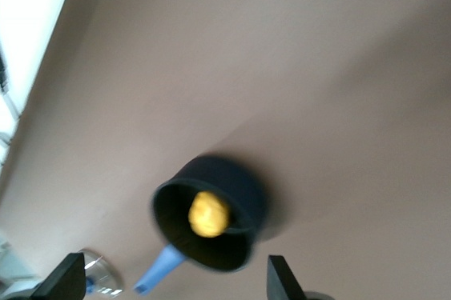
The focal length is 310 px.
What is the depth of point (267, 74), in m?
0.380
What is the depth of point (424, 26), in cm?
28.6
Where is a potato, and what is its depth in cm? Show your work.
Location: (208, 214)
Opposite edges: (190, 207), (228, 226)
Apparent size = √((228 − 190)² + (226 − 207)²) = 42 px
Real size ≈ 6.5 cm
Distance from the camera = focal length × real size ÷ apparent size = 310 × 6.5 ÷ 42 = 48.0 cm
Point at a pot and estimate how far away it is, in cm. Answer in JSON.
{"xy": [242, 196], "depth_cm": 41.7}
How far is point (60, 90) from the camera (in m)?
0.594
